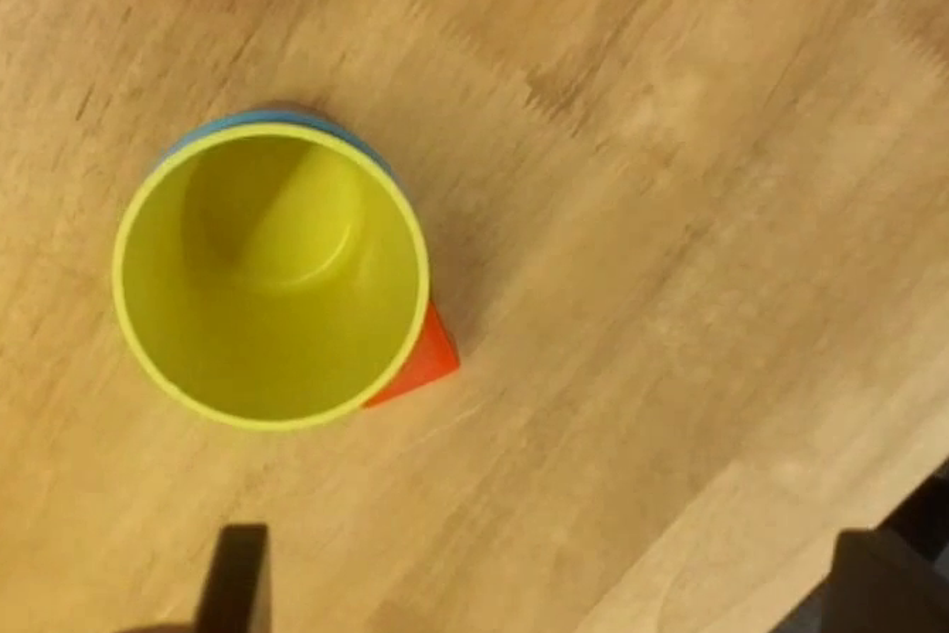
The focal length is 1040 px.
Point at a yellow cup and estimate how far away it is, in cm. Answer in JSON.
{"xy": [274, 282], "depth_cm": 36.0}
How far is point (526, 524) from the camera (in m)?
0.412
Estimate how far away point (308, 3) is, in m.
0.325
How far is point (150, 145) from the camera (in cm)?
34.2
